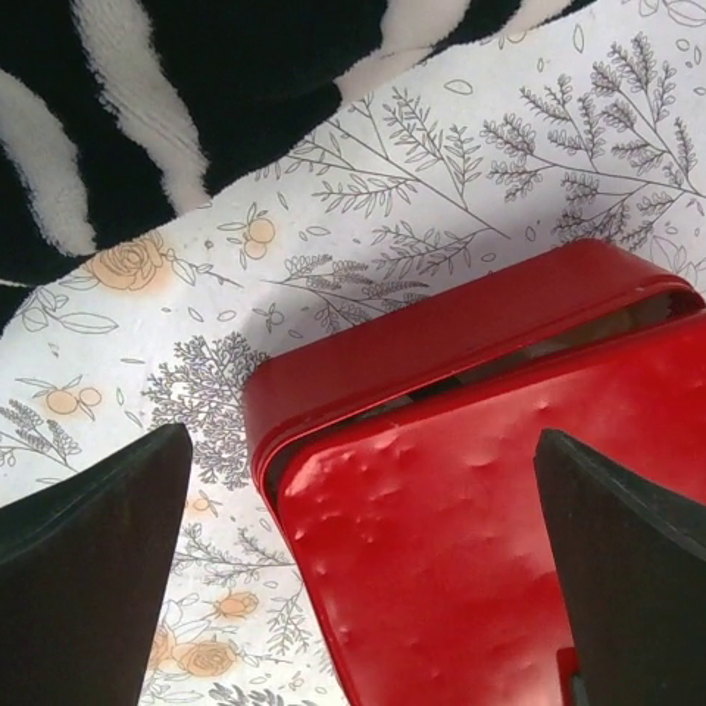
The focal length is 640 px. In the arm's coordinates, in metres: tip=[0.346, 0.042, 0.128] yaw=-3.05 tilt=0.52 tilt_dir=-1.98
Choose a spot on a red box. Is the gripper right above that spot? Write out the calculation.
Red box: pixel (396, 486)
Spot straight below the gripper: (289, 286)
Gap right in the picture ~ 0.023 m
Gap up in the picture ~ -0.050 m
Picture right, in the arm's axes = (cos(yaw), sin(yaw)) = (cos(-3.05), sin(-3.05)) = (-0.996, -0.091)
Picture up, in the arm's axes = (-sin(yaw), cos(yaw)) = (0.091, -0.996)
Move = gap right * picture right + gap up * picture up = 0.023 * (-0.996, -0.091) + (-0.050) * (0.091, -0.996) = (-0.027, 0.048) m
Target = tip + move = (0.346, 0.042) + (-0.027, 0.048) = (0.319, 0.090) m
Length of the move = sqrt((-0.027)**2 + 0.048**2) = 0.055 m
Lined up (within 0.02 m)? 0.055 >= 0.02, so no
